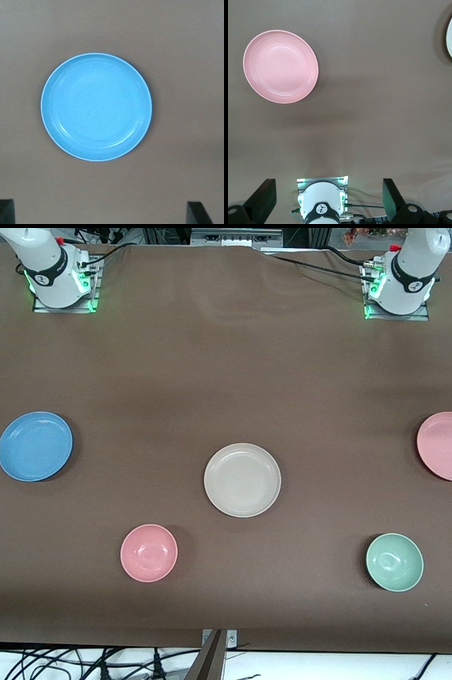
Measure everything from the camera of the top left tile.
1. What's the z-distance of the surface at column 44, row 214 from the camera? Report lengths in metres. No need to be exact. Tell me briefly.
Maybe 0.61 meters.
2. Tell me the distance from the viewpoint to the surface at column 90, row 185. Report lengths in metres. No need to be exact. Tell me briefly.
Maybe 0.59 meters.
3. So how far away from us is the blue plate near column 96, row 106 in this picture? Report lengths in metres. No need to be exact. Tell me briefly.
Approximately 0.55 meters.
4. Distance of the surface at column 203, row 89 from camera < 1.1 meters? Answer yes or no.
yes
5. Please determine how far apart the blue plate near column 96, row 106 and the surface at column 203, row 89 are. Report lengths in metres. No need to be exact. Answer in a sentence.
That's roughly 0.20 meters.
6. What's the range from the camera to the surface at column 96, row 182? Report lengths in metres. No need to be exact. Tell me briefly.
Around 0.59 meters.
